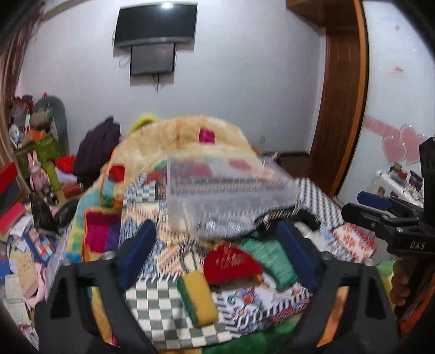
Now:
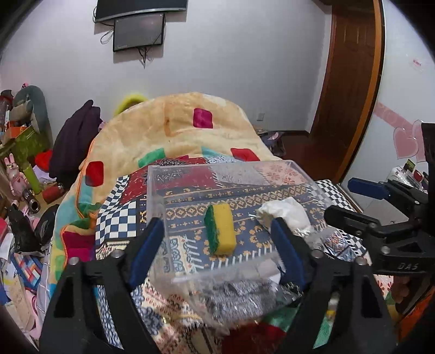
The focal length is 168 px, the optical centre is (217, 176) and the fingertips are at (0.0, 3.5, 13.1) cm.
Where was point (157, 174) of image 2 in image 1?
[172, 167]
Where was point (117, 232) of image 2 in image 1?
[141, 197]
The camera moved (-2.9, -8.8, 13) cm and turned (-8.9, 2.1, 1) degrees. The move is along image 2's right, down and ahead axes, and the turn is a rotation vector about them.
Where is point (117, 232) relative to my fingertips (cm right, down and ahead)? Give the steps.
Match in image 1: (141, 197)
Lens distortion: too large to triangulate
Depth by eye ≈ 21.1 cm
Right of the camera ≈ -15.2 cm
Down from the camera ≈ 8.6 cm
From the fingertips = (right, down, depth) − fingertips = (-15.2, 8.6, 21.1) − (0.0, 3.5, 13.1) = (-15.2, 5.1, 8.0) cm
Would closing now pinch that exact spot? no
